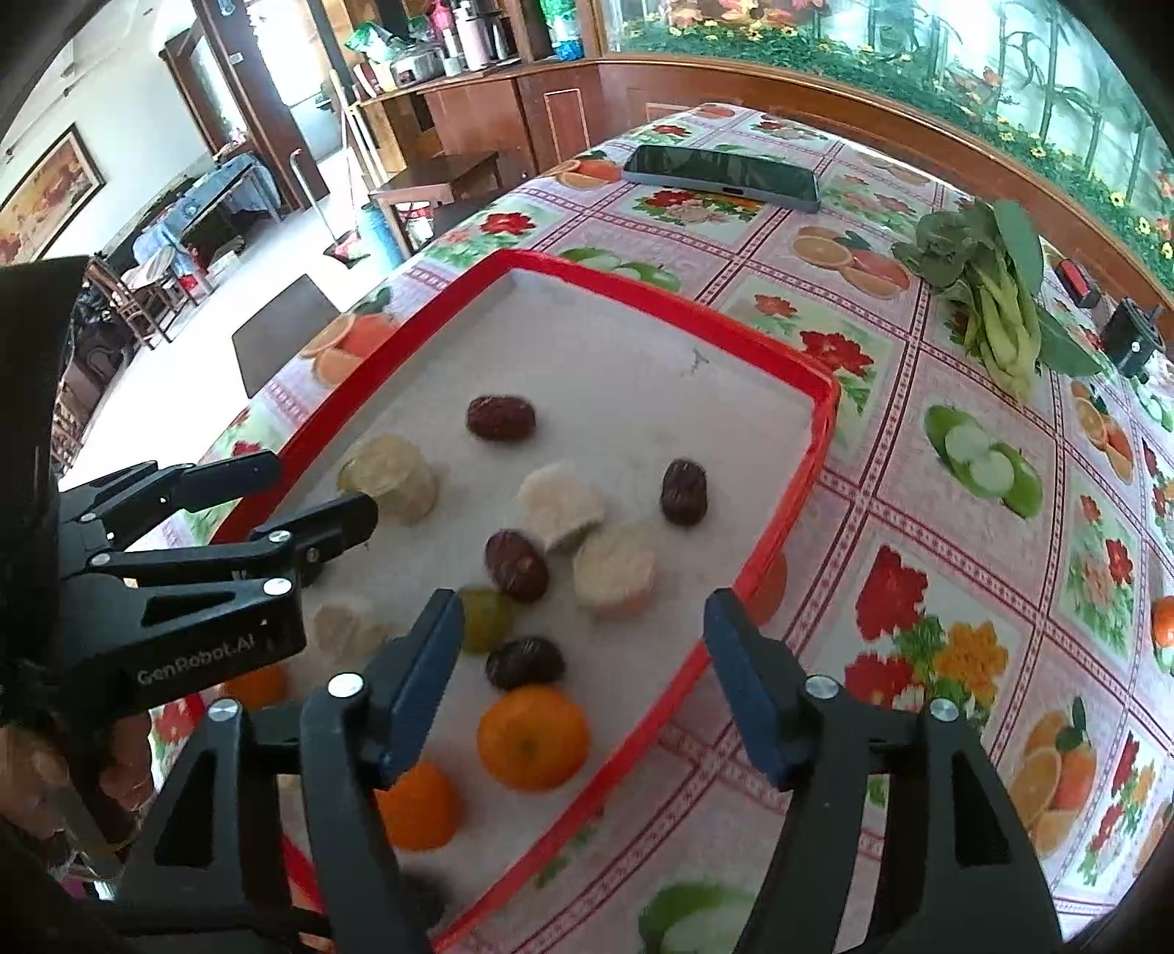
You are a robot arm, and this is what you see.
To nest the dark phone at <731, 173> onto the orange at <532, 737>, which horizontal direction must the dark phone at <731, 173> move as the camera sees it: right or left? left
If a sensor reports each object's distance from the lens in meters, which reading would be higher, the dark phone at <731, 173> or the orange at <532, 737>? the dark phone
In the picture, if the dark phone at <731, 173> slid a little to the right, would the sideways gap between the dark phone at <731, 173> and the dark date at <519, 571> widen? yes
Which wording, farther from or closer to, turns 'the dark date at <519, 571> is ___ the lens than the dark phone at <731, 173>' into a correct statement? closer to
